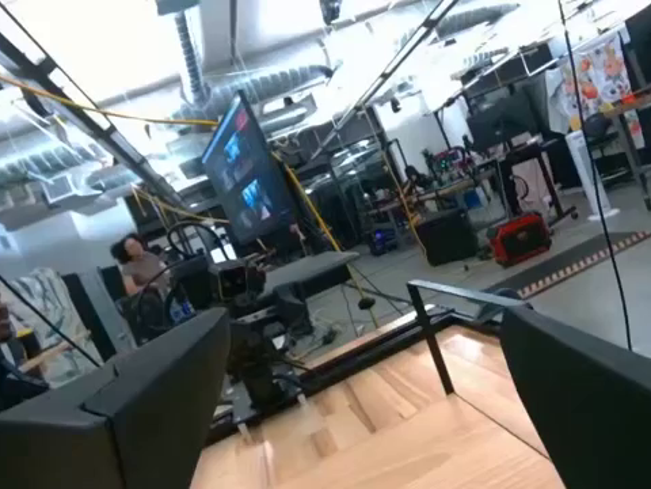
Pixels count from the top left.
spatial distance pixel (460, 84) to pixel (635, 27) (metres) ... 2.2
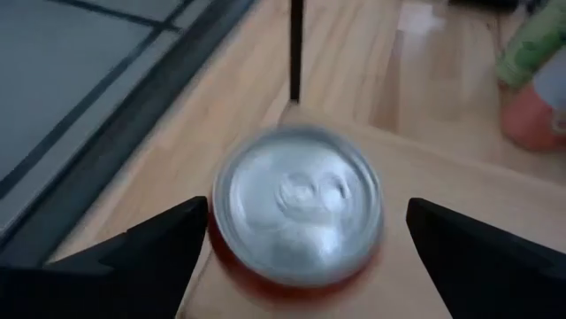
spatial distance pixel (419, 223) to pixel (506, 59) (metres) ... 0.3
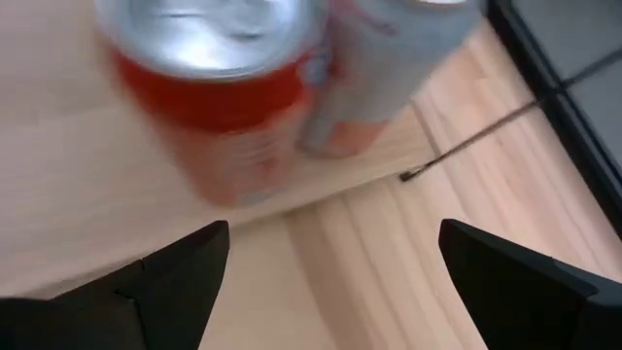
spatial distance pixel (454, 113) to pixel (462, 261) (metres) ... 0.2
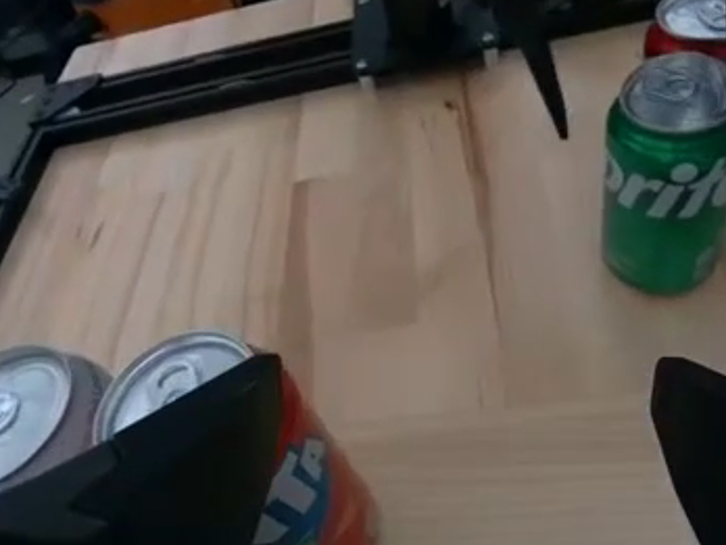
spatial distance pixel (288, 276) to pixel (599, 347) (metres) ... 0.2
